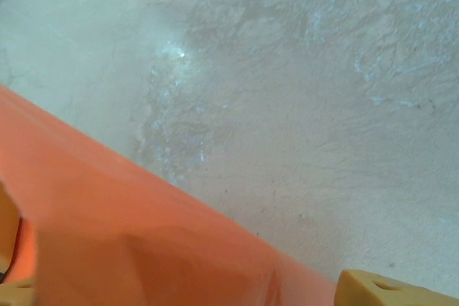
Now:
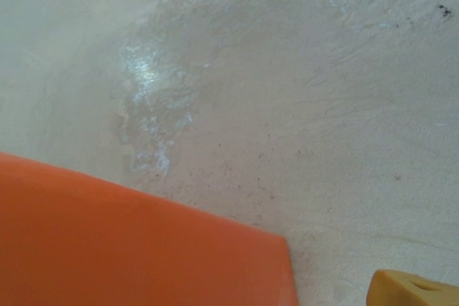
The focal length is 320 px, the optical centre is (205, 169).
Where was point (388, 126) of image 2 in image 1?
[391, 210]
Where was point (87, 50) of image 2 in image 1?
[114, 65]
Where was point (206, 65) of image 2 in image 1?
[224, 106]
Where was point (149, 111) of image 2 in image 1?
[165, 141]
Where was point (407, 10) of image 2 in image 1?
[431, 92]
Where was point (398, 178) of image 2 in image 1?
[392, 265]
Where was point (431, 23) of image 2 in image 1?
[454, 111]
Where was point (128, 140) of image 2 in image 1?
[142, 166]
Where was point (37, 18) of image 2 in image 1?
[72, 21]
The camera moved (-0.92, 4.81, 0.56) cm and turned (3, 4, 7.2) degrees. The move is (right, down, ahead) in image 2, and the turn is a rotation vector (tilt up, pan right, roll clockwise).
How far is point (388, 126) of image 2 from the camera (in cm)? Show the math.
In image 1: (391, 210)
Lens distortion: small
Without the rotation = (391, 210) rotated by (-3, -4, -7.2) degrees = (368, 204)
Disparity in y = 204 - 126 = 78 px
Pixels from centre = 204 - 169 = 35 px
Depth = (focal length * move down - pixels from centre * move ahead) / disparity = (320 * 4.81 - 35 * 0.56) / 78 = (1539.2 - 19.6) / 78 = 1519.6 / 78 = 19.5 cm
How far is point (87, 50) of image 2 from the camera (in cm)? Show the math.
In image 1: (114, 65)
Lens distortion: small
Without the rotation = (114, 65) rotated by (-3, -4, -7.2) degrees = (79, 95)
Disparity in y = 95 - 50 = 45 px
Pixels from centre = 95 - 169 = -74 px
Depth = (focal length * move down - pixels from centre * move ahead) / disparity = (320 * 4.81 - (-74) * 0.56) / 45 = (1539.2 - (-41.44)) / 45 = 1580.64 / 45 = 35.1 cm
